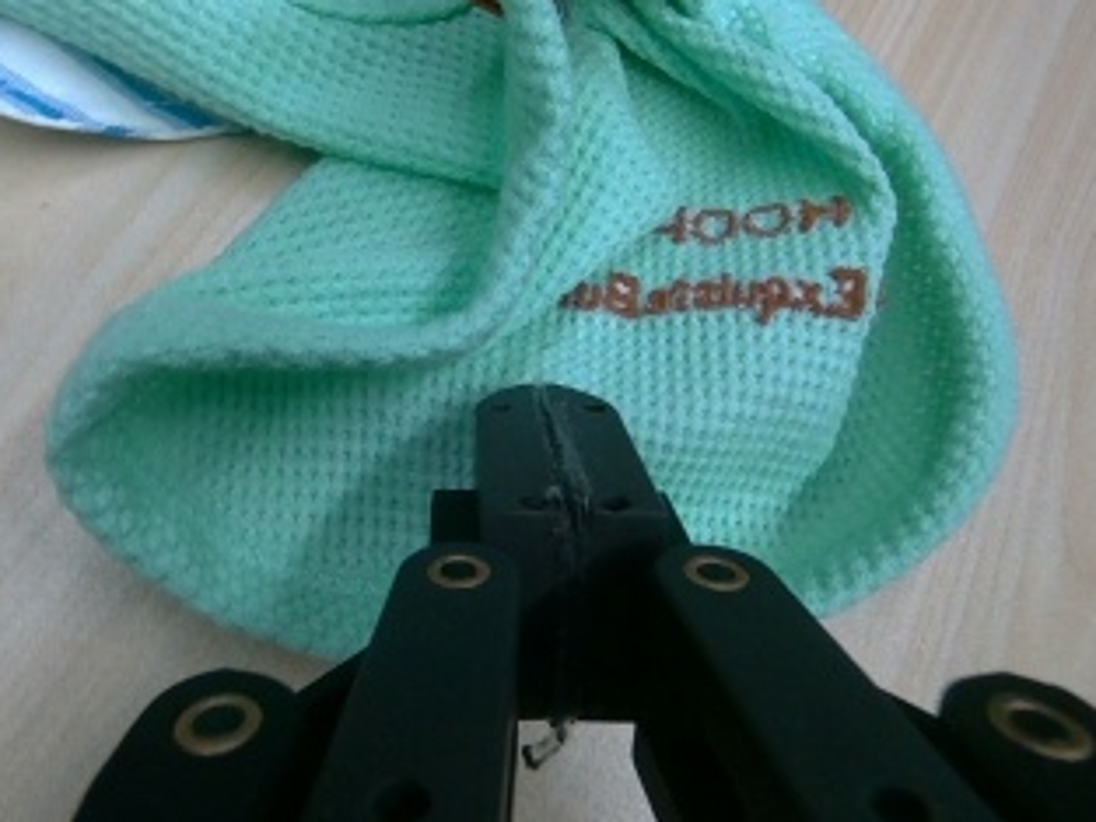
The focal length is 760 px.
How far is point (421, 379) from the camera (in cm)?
9.5
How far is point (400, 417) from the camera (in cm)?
9.4
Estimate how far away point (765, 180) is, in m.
0.110
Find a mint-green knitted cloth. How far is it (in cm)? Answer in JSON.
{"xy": [625, 204], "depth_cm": 10.3}
